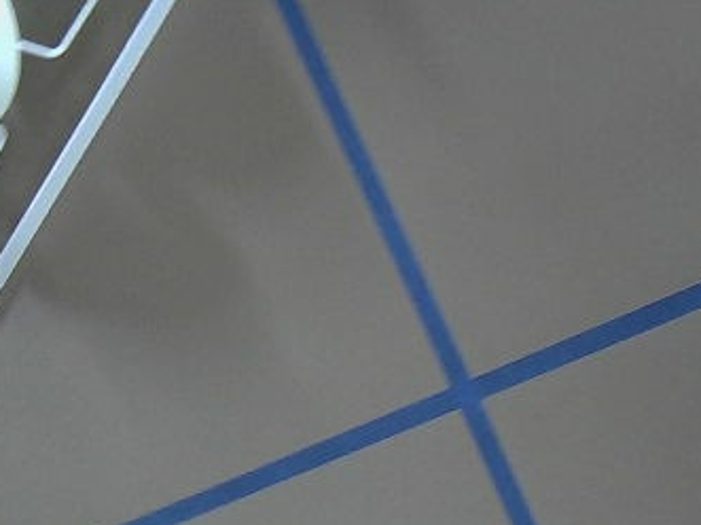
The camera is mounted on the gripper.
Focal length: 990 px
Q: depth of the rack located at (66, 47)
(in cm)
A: 46.6 centimetres.
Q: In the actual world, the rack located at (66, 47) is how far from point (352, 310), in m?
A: Estimated: 0.178 metres.
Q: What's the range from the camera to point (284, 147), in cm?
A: The depth is 44.6 centimetres.
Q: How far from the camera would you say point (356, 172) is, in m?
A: Its depth is about 0.436 metres.
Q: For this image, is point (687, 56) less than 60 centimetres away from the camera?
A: Yes
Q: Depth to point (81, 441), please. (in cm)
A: It's about 47.0 centimetres away.
